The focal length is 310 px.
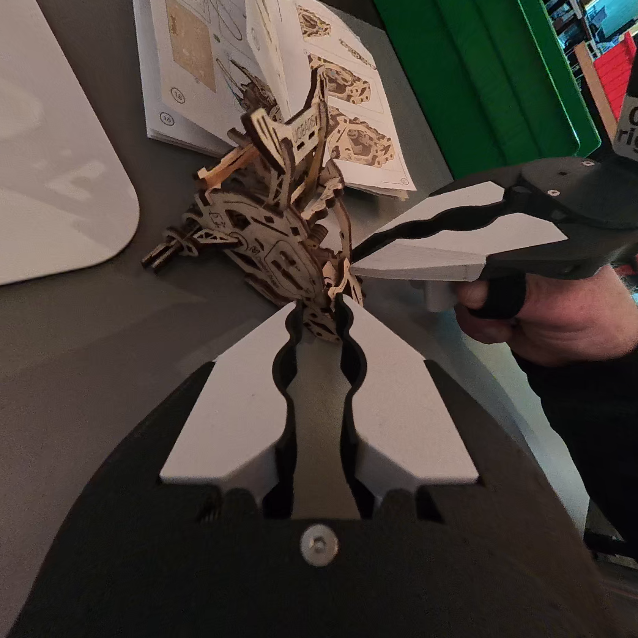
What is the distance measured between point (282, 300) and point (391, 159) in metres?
0.151

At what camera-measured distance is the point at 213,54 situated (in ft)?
0.549

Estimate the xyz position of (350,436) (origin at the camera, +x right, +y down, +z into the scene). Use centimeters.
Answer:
(0.7, 2.8, 7.1)

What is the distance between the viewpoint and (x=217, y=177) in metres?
0.118

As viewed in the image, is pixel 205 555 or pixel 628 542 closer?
pixel 205 555

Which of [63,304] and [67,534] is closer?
[67,534]

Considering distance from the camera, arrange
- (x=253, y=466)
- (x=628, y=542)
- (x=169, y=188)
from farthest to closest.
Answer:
(x=628, y=542), (x=169, y=188), (x=253, y=466)

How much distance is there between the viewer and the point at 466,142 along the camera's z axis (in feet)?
1.062

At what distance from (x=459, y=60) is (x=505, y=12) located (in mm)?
43

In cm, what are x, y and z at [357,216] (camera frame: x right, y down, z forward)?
(2.8, -7.4, 22.5)

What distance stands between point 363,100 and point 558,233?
17.2 centimetres

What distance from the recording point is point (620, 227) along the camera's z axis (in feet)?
0.473

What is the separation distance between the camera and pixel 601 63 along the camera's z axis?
114.6cm

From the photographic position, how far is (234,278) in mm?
152

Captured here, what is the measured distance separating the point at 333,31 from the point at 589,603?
0.335 meters

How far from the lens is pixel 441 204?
0.175m

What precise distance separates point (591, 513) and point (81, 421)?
1642 mm

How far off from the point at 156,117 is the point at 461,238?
0.510ft

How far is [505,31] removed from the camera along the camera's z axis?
10.63 inches

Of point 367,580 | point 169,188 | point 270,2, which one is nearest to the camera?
point 367,580

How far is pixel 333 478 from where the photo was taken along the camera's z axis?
154mm

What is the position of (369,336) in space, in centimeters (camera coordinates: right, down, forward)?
(1.7, 0.6, 10.5)
